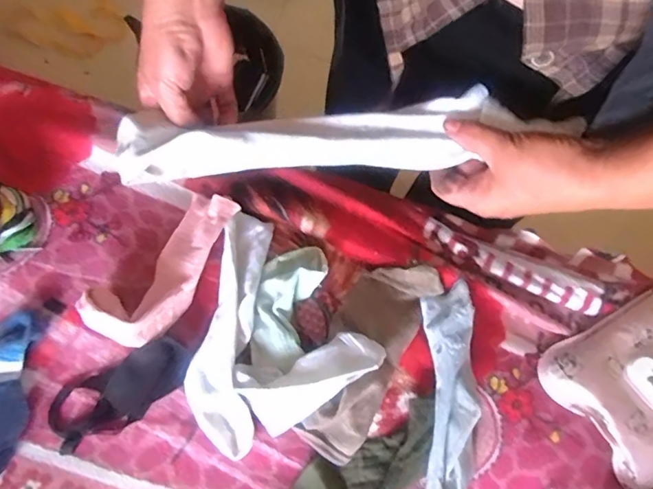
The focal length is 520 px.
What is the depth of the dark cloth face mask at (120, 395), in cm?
51.0
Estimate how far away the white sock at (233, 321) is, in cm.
53.4
